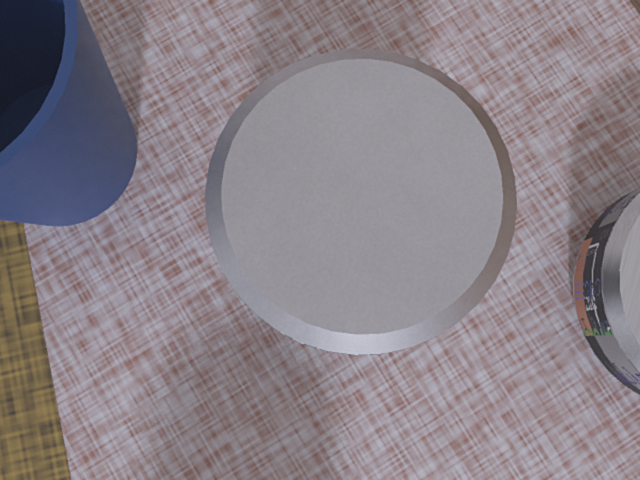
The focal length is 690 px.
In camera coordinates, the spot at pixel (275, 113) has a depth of 6 in.
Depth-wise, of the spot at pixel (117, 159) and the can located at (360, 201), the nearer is the can located at (360, 201).
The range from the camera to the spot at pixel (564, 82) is 11 in.
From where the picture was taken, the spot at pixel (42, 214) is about 9 in away.
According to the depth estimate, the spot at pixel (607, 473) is 10 in from the camera.
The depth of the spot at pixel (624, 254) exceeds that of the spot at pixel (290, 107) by 3 in.
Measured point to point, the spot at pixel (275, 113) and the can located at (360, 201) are 1 in apart.
